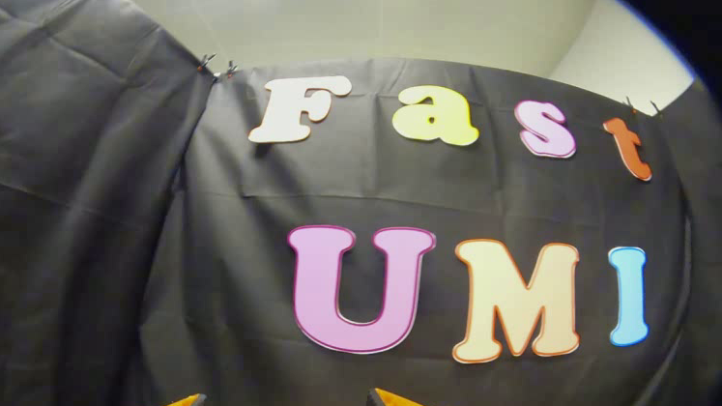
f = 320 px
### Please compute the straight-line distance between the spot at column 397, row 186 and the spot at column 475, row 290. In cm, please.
31.3 cm

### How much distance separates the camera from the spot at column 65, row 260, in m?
0.387 m

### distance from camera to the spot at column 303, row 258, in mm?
657 mm

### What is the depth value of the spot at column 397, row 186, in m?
0.722 m

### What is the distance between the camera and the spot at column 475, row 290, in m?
0.597 m

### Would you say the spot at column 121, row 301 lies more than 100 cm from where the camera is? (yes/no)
no

